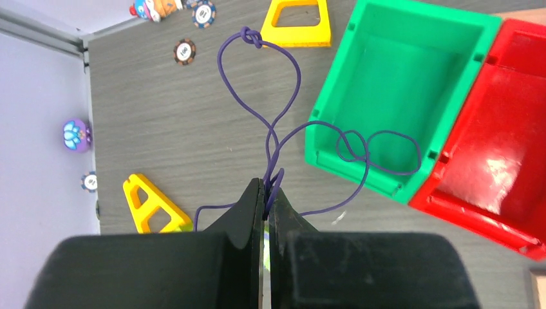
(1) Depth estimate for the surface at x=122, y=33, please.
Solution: 474 millimetres
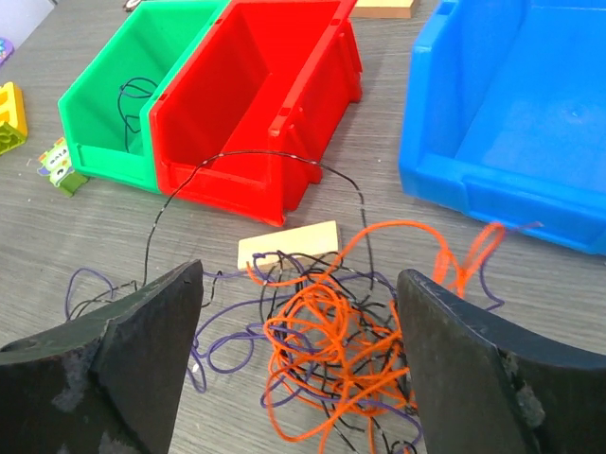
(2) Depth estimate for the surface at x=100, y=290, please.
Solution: 346 millimetres
